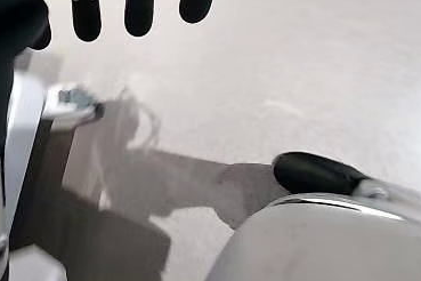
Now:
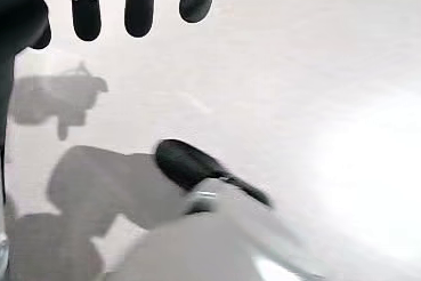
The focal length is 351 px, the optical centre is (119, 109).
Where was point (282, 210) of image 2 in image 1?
out of view
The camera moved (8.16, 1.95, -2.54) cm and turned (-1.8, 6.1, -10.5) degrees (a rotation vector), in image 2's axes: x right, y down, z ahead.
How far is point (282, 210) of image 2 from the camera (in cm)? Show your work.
In image 1: out of view, so can't triangulate
Depth by eye ≈ 54.7 cm
